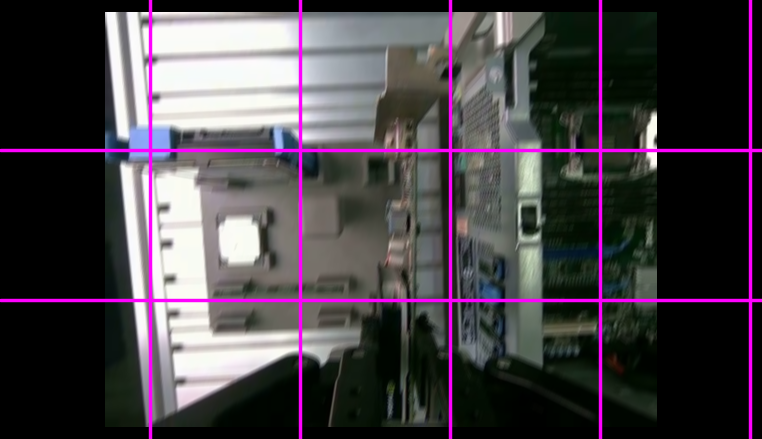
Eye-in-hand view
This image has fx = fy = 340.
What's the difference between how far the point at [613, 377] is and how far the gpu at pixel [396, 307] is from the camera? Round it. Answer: Close to 0.20 m.
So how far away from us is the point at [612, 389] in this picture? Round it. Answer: I'd say 0.32 m.
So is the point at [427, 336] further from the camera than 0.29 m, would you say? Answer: no
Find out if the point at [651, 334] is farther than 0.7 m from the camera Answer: no
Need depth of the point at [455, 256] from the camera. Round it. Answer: Looks like 0.37 m.
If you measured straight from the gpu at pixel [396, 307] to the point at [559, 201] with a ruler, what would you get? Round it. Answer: Best guess: 0.30 m.
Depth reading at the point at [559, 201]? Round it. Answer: It's 0.36 m away.
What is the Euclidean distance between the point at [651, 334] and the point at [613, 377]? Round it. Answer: It comes to 0.09 m.
